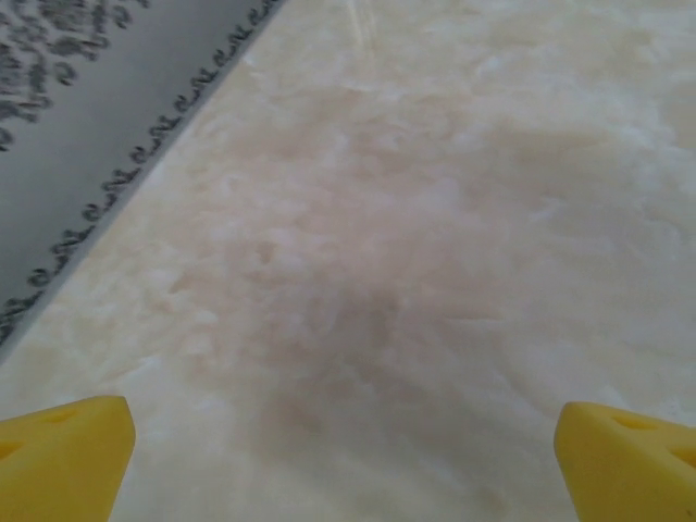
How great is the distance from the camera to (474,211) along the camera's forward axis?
205mm

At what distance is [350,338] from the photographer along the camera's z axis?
0.621 feet

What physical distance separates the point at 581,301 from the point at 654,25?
0.578 feet

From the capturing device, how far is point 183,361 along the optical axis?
0.669ft

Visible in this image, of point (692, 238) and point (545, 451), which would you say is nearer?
point (545, 451)

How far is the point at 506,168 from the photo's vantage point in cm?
21.3

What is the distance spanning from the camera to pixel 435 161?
22.5cm

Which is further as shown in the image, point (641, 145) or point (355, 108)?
point (355, 108)

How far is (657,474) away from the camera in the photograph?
0.215 feet

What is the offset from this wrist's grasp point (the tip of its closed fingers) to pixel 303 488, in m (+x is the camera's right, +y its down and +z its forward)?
(-0.015, 0.052, 0.071)

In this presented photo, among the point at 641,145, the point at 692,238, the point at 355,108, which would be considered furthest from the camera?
the point at 355,108

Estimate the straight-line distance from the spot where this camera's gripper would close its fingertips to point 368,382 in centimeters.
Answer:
8.6

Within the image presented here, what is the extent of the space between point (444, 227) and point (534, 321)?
0.059 metres

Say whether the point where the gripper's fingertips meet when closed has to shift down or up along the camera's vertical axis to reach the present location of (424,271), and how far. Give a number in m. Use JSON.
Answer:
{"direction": "up", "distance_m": 0.031}

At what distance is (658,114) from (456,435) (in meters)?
0.183

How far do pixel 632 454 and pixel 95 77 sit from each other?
34.8 cm

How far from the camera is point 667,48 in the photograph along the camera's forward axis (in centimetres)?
22.4

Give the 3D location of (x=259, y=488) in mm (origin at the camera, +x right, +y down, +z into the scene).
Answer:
(-32, 89, 168)

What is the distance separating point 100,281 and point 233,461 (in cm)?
13.4

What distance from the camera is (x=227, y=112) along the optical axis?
0.943 feet

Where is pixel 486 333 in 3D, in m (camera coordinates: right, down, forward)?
(0.060, 0.028, 0.176)

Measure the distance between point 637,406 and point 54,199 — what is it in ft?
1.140

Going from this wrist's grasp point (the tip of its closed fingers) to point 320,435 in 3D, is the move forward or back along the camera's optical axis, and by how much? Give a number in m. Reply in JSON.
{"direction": "forward", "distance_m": 0.079}

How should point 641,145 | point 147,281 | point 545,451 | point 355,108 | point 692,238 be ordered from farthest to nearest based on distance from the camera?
point 355,108 → point 147,281 → point 641,145 → point 692,238 → point 545,451

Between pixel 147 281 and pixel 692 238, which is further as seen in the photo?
pixel 147 281

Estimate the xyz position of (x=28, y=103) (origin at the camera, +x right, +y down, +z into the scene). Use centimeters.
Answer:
(-19.4, -10.0, 26.3)

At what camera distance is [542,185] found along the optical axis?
0.667 feet
